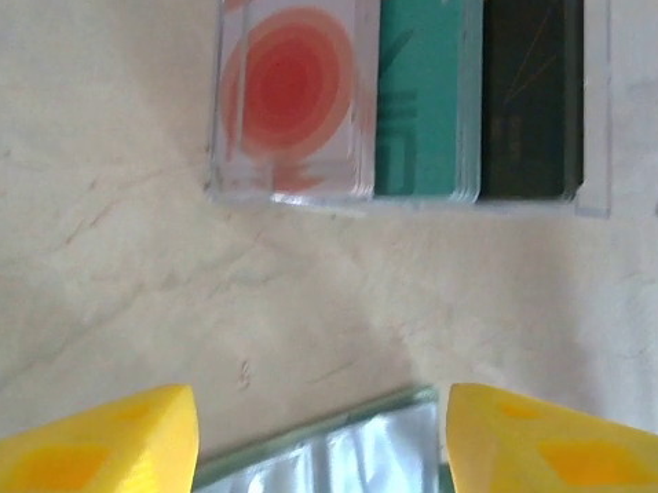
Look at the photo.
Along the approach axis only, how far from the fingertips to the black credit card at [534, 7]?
12 cm
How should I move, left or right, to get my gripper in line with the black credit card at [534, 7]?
right
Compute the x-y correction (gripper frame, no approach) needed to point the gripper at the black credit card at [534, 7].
right 7 cm, up 5 cm
